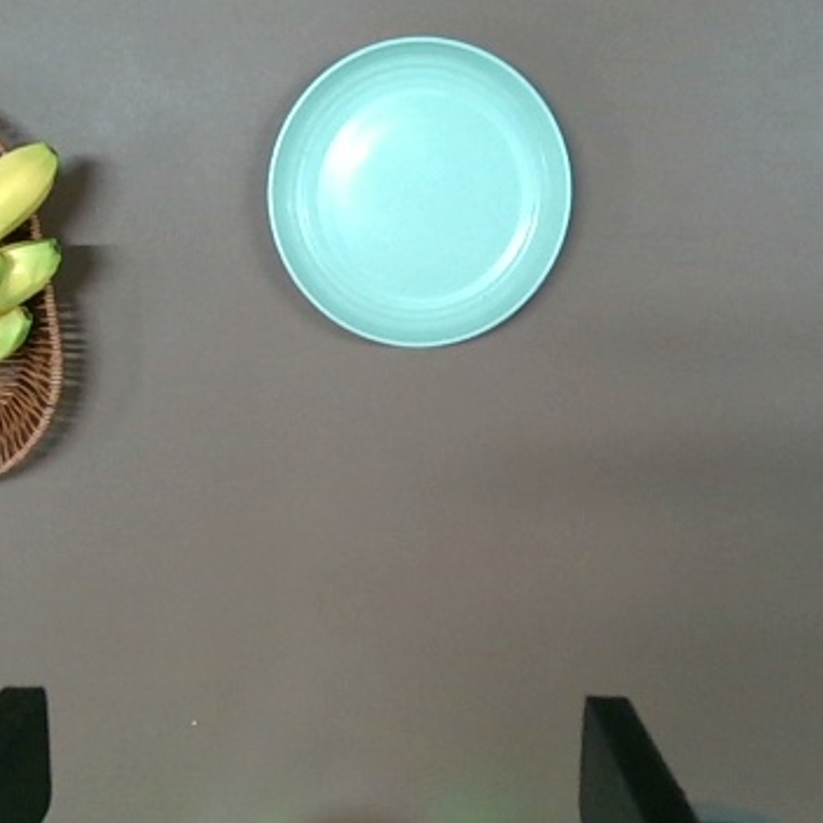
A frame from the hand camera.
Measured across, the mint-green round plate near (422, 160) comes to 19.7 centimetres.
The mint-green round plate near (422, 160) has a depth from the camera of 61.0 centimetres.
